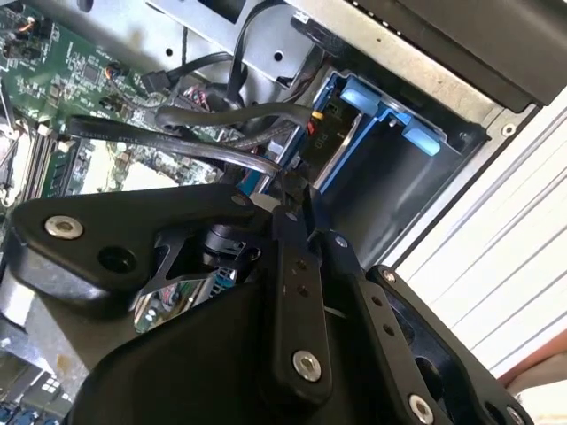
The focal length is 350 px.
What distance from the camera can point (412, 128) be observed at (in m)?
0.145

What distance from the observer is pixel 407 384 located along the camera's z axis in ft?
0.222

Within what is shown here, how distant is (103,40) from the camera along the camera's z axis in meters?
0.288

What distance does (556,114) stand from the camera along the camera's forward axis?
0.284 metres

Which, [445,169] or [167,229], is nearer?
[167,229]

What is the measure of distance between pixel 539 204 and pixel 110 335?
0.368 metres

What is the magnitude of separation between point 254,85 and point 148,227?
0.237 meters

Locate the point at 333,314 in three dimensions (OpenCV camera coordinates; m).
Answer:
(0.013, 0.027, 0.091)

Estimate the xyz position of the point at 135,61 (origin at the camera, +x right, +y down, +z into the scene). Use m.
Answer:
(-0.123, -0.127, 0.293)

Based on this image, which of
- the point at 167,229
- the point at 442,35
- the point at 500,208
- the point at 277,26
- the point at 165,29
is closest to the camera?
the point at 167,229

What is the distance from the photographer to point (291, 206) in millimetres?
127

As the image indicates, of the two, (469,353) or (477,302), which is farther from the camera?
(477,302)

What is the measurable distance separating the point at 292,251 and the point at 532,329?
0.407 m

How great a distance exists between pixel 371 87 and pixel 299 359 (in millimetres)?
119

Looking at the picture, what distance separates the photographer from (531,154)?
0.982ft

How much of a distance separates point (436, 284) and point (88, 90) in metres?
0.379

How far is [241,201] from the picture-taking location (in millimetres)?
111

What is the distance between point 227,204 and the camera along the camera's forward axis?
105mm

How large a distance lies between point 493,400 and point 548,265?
338mm

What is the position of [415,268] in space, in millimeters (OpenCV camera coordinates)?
(138, 59, 361)

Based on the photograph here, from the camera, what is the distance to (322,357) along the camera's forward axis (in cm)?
6.8

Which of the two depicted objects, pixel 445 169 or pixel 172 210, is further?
pixel 445 169

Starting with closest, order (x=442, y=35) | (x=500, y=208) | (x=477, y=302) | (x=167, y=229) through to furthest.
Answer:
(x=167, y=229) → (x=442, y=35) → (x=500, y=208) → (x=477, y=302)
